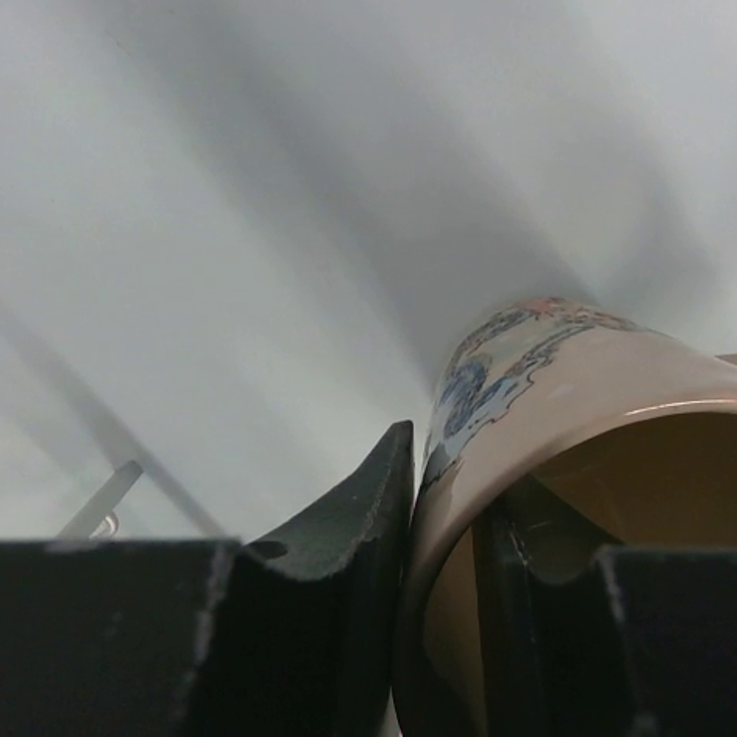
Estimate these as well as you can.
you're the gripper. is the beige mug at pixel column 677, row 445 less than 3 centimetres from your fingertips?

No

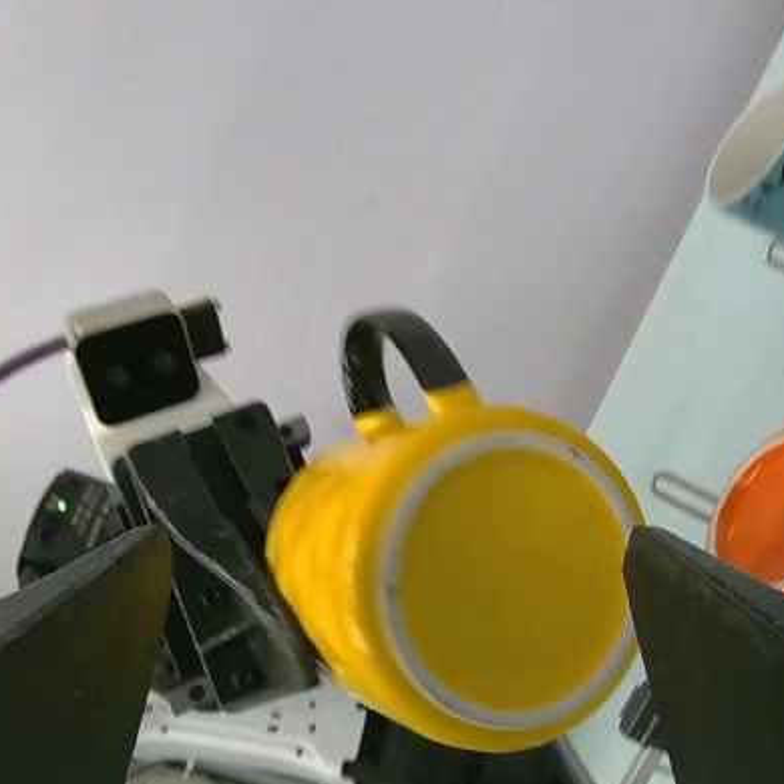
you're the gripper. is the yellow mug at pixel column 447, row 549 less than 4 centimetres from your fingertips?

Yes

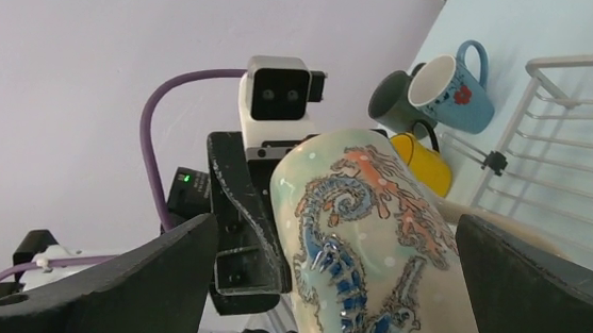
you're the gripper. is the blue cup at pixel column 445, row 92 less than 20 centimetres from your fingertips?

No

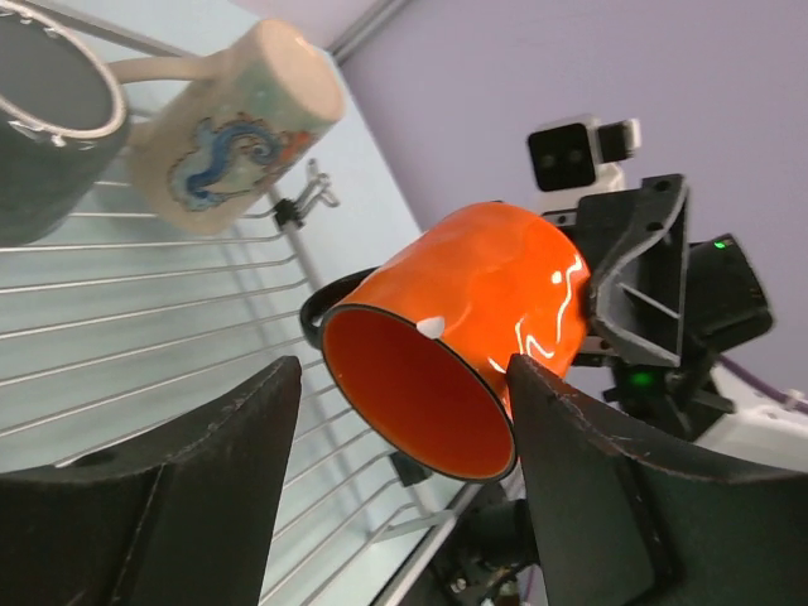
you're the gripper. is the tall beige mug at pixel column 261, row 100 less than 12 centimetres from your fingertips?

No

